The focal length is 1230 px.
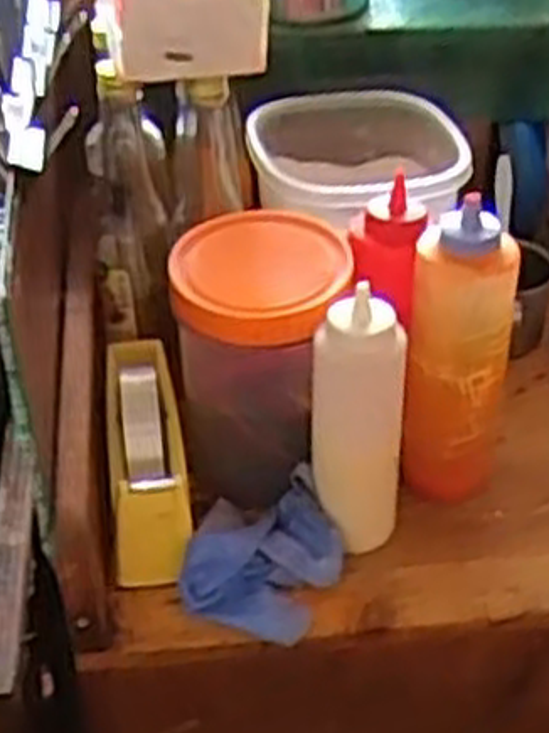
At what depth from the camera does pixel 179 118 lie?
37.86 inches

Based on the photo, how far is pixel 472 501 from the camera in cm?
90.7

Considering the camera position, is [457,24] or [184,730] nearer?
[184,730]

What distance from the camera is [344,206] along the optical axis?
0.925 meters

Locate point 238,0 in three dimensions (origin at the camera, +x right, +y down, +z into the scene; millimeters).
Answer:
(-24, -246, 841)

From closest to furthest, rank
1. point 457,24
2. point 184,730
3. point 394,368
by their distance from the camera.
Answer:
point 394,368 < point 184,730 < point 457,24

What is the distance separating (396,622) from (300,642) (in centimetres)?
6.8

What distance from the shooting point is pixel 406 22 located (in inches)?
43.33

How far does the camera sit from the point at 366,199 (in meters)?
0.922

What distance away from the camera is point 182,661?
82.4 cm

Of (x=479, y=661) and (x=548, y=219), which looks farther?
(x=548, y=219)

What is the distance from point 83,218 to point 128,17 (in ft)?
0.604

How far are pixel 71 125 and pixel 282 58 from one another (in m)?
0.304

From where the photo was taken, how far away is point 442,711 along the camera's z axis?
88.5 centimetres

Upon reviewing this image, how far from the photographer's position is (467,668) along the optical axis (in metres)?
0.860

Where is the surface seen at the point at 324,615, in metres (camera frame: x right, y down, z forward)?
(0.034, 0.169, 0.824)

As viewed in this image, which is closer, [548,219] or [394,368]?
[394,368]

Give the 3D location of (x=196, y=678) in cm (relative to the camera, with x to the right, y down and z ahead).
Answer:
(-5.3, 21.2, 83.4)

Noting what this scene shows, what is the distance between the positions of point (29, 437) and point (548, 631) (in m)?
0.385

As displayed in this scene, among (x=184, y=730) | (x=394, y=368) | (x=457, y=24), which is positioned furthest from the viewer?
(x=457, y=24)

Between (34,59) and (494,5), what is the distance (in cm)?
45.2

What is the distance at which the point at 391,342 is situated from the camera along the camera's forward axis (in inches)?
30.86

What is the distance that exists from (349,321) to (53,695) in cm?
31.8
